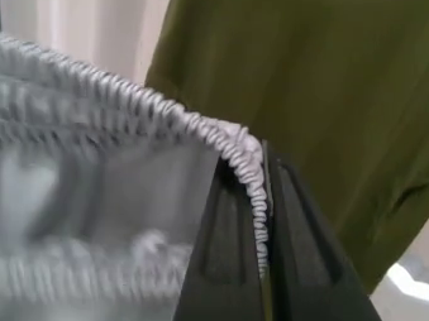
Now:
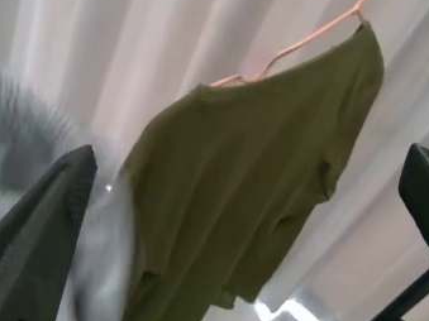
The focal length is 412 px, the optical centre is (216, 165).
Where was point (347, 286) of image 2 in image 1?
out of view
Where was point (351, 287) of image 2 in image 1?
out of view
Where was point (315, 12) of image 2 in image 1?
out of view
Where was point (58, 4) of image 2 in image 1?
out of view
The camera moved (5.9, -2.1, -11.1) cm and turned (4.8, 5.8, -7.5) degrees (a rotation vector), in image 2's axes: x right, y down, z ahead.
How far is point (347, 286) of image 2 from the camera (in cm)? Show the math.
In image 1: out of view, so can't triangulate
Estimated depth ≈ 130.8 cm
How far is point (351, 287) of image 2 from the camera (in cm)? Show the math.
In image 1: out of view, so can't triangulate
Estimated depth ≈ 130.7 cm
